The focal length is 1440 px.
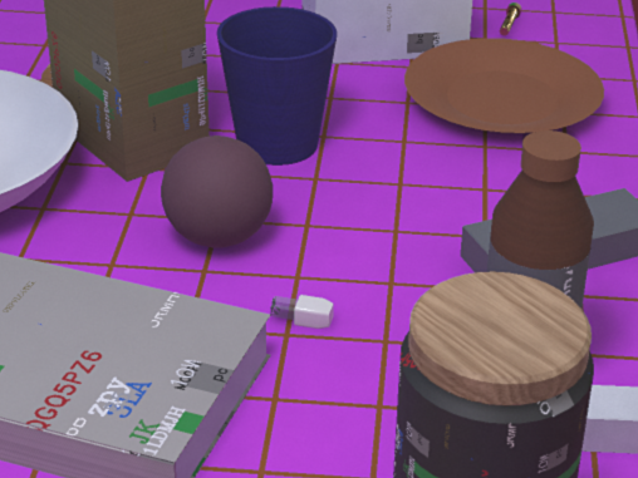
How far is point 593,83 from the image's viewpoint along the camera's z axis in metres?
1.072

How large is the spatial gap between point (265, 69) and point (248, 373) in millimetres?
236

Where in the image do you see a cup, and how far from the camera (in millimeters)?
(278, 87), 952 millimeters

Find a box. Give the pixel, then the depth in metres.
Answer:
(127, 39), 0.920 metres

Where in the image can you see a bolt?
(510, 18)

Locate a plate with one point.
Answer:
(504, 85)

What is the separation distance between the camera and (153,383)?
0.756m

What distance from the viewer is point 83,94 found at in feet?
3.226

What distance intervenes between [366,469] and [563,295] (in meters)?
0.180

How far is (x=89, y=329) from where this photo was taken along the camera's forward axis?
0.794m

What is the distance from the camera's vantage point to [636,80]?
1108 mm

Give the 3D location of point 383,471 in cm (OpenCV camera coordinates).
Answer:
(3.4, 12.1, 74.6)

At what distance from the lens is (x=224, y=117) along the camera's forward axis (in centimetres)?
105.2

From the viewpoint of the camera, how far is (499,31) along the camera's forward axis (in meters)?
1.175

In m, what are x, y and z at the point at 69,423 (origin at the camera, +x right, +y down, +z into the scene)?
(-0.126, 0.093, 0.730)

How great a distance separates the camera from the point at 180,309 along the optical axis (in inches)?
31.88

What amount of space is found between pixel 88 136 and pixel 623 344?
39.8 centimetres
